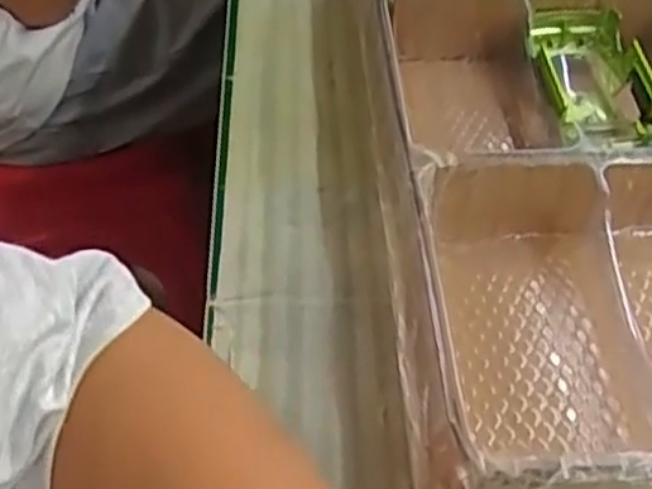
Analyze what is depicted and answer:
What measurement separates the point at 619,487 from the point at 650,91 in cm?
22.7

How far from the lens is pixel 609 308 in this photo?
36.8 cm

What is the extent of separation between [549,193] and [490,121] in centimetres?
9.4

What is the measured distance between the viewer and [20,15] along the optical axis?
2.519 feet

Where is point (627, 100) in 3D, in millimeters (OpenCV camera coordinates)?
(166, -80, 461)

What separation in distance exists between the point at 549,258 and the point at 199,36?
0.492 m

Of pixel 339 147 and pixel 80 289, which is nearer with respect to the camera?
pixel 80 289

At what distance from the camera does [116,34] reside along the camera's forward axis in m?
0.771

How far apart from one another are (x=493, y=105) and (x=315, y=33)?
0.396ft

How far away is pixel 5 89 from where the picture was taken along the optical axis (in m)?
0.730

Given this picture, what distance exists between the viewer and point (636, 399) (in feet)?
1.113

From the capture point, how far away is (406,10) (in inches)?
18.77

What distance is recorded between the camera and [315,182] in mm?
430

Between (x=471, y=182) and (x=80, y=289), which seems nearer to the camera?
(x=80, y=289)

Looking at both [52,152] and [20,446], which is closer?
[20,446]

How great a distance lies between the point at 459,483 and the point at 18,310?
5.72 inches

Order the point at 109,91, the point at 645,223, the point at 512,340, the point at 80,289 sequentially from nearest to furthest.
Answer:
the point at 80,289
the point at 512,340
the point at 645,223
the point at 109,91

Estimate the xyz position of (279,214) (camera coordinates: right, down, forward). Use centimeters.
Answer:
(-2.3, -1.5, 41.7)

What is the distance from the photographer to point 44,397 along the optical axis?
10.07 inches

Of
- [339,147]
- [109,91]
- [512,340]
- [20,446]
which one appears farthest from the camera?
[109,91]

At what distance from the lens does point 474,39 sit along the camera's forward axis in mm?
487

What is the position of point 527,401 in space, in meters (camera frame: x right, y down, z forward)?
(0.079, 0.061, 0.335)

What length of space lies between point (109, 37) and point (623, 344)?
1.882 ft
